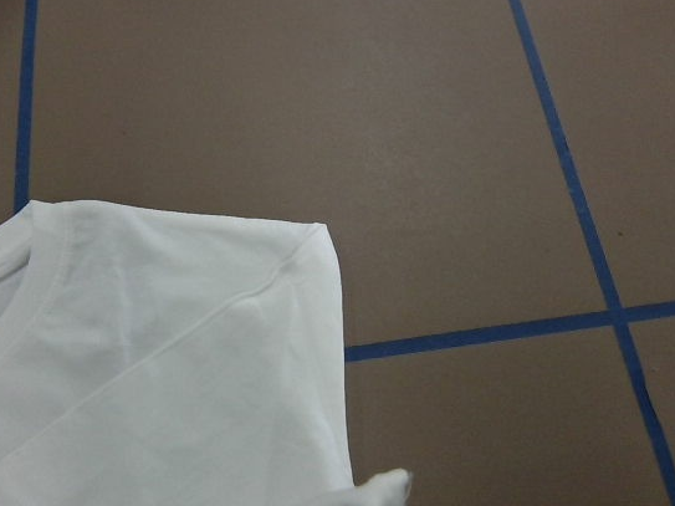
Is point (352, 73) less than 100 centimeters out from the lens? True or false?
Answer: True.
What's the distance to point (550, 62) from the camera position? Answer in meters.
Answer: ~0.464 meters.
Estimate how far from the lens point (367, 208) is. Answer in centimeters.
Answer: ~41.3 centimeters.
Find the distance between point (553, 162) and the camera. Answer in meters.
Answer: ~0.431 meters.
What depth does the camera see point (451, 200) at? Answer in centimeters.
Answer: ~41.7 centimeters.
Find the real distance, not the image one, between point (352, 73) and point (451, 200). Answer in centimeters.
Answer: ~13.1 centimeters.
